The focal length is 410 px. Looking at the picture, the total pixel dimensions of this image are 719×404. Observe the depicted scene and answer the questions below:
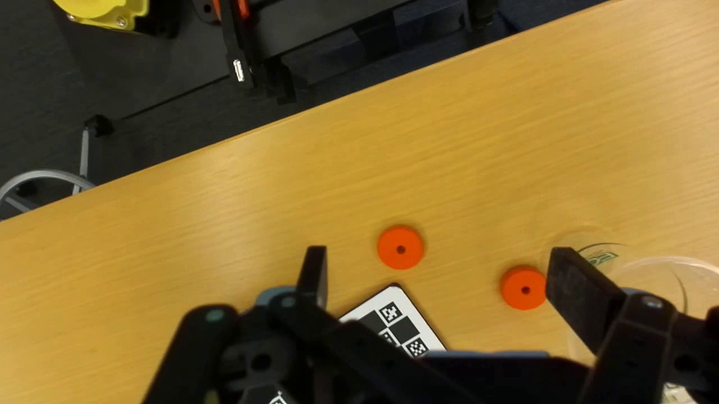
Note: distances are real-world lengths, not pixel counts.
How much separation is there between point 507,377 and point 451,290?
10.53 inches

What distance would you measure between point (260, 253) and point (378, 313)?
116 millimetres

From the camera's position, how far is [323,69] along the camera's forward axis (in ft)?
3.73

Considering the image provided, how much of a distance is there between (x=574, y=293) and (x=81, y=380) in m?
0.48

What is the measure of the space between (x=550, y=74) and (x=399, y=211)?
15.1cm

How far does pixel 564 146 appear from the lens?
311mm

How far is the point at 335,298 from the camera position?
36.5 cm

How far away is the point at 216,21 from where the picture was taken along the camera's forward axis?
39.8cm

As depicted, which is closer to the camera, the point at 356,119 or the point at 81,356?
the point at 356,119

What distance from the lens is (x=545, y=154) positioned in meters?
0.31

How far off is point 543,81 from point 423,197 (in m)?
0.12

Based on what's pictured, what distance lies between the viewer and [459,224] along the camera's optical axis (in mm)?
336

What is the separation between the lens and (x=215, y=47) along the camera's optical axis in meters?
0.41

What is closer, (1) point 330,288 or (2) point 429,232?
(2) point 429,232

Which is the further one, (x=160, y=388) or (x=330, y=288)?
(x=330, y=288)

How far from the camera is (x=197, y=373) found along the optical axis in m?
0.09

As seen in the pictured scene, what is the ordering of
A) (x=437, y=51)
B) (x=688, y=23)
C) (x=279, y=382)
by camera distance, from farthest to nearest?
1. (x=437, y=51)
2. (x=688, y=23)
3. (x=279, y=382)

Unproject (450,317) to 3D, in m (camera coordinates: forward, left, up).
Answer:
(0.355, -0.077, -0.097)

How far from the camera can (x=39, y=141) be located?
1524 mm

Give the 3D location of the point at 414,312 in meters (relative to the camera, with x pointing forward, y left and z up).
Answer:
(0.351, -0.046, -0.092)

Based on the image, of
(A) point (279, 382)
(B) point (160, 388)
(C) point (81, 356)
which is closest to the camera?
(B) point (160, 388)

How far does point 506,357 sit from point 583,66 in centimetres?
27.3

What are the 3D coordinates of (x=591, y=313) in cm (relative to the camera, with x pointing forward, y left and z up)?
(13.0, -7.2, -3.4)
